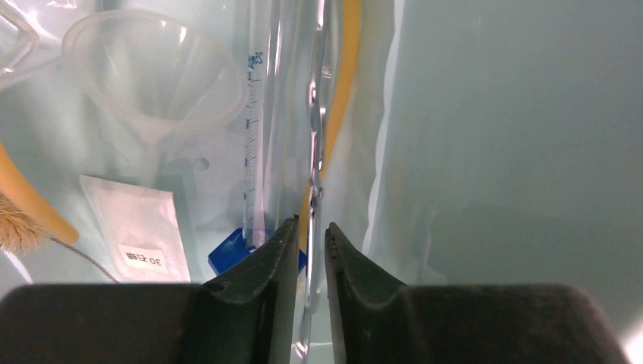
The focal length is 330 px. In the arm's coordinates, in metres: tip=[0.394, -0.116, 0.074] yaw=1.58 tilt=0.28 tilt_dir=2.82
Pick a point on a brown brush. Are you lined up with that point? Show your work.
Brown brush: pixel (15, 228)
Where the gripper would land: (303, 170)
Offset right in the picture ≈ -0.128 m
Offset up in the picture ≈ 0.004 m
Picture right, in the arm's axes = (cos(yaw), sin(yaw)) = (cos(1.58), sin(1.58)) = (-0.009, 1.000)
Picture up, in the arm's axes = (-sin(yaw), cos(yaw)) = (-1.000, -0.009)
Move = offset right × picture right + offset up × picture up = -0.128 × (-0.009, 1.000) + 0.004 × (-1.000, -0.009) = (-0.003, -0.128) m
New position = tip + move = (0.394, -0.116) + (-0.003, -0.128) = (0.391, -0.244) m
Length of the move = √((-0.003)² + (-0.128)²) = 0.128 m
Lined up (within 0.02 m)? 0.128 ≥ 0.02, so no
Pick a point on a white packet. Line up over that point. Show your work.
White packet: pixel (140, 239)
Where the gripper would land: (303, 170)
Offset right in the picture ≈ -0.098 m
Offset up in the picture ≈ -0.037 m
Picture right, in the arm's axes = (cos(yaw), sin(yaw)) = (cos(1.58), sin(1.58)) = (-0.009, 1.000)
Picture up, in the arm's axes = (-sin(yaw), cos(yaw)) = (-1.000, -0.009)
Move = offset right × picture right + offset up × picture up = -0.098 × (-0.009, 1.000) + (-0.037) × (-1.000, -0.009) = (0.038, -0.098) m
New position = tip + move = (0.394, -0.116) + (0.038, -0.098) = (0.432, -0.214) m
Length of the move = √(0.038² + (-0.098)²) = 0.105 m
Lined up before moving (within 0.02 m)? 0.105 ≥ 0.02, so no
